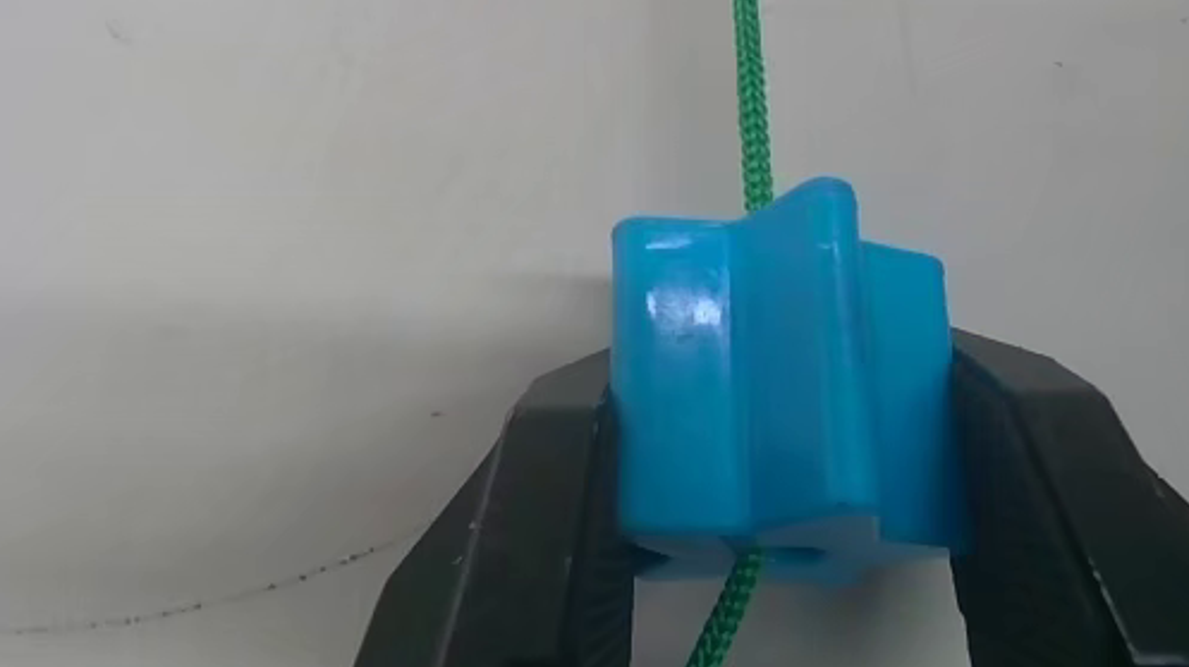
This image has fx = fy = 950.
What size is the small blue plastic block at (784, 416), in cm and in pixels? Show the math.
True span ≈ 3.4 cm
Edge pixels: (769, 207), (796, 577)
Span in the image = √((796 - 769)² + (577 - 207)²) = 371 px
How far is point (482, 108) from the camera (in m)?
0.11
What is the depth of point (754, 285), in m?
0.08
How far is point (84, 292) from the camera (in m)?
0.10
